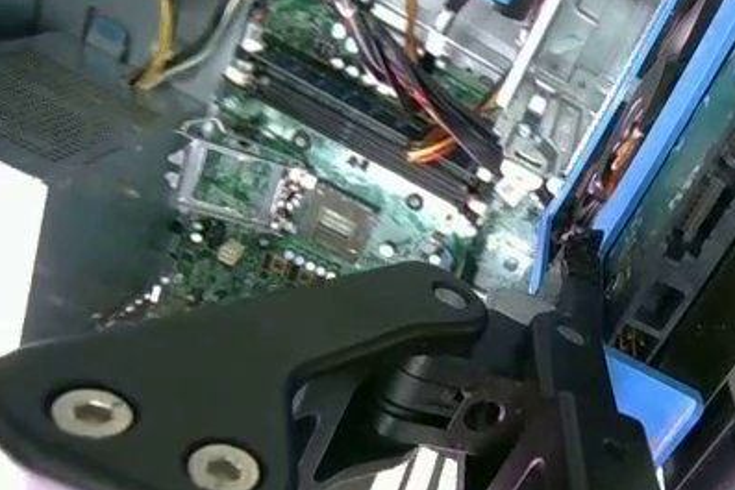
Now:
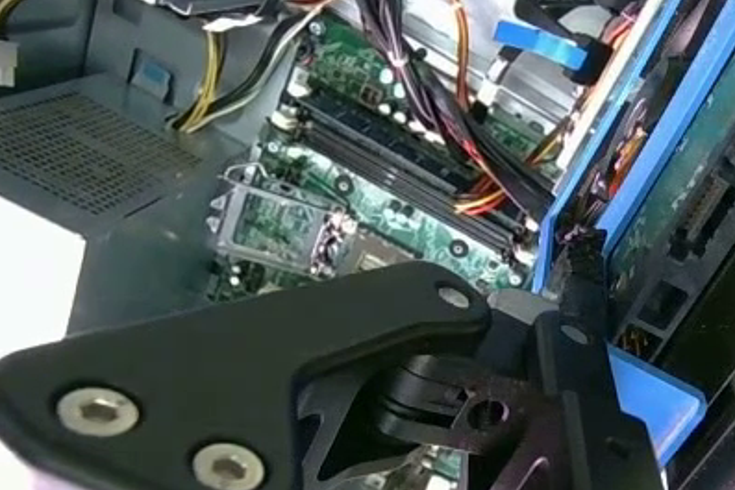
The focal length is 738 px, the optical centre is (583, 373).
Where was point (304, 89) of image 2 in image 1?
[258, 44]
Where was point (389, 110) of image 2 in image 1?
[342, 64]
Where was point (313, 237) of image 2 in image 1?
[272, 193]
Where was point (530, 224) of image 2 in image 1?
[482, 174]
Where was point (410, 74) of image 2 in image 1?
[359, 26]
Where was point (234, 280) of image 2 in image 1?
[196, 236]
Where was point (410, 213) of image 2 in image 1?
[366, 167]
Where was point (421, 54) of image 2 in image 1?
[368, 5]
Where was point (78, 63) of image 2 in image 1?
[32, 21]
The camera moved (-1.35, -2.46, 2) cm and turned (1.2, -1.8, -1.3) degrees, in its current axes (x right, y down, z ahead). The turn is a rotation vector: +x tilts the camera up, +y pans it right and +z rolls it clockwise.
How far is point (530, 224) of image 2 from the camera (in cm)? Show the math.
In image 1: (482, 174)
Lens distortion: small
With the camera's turn undone = (482, 174) rotated by (-1.2, 1.8, 1.3) degrees = (510, 189)
Shift in y = 189 - 224 = -35 px
Pixels from centre = 189 - 373 = -184 px
Depth = (focal length * move down - pixels from centre * move ahead) / shift = (738 * (-2.46) - (-184) * 2) / (-35) = (-1815.48 - (-368)) / (-35) = -1447.48 / (-35) = 41.4 cm
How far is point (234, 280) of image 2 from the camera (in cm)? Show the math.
In image 1: (196, 236)
Lens distortion: small
With the camera's turn undone = (196, 236) rotated by (-1.2, 1.8, 1.3) degrees = (229, 246)
Shift in y = 246 - 280 = -34 px
Pixels from centre = 246 - 373 = -127 px
Depth = (focal length * move down - pixels from centre * move ahead) / shift = (738 * (-2.46) - (-127) * 2) / (-34) = (-1815.48 - (-254)) / (-34) = -1561.48 / (-34) = 45.9 cm
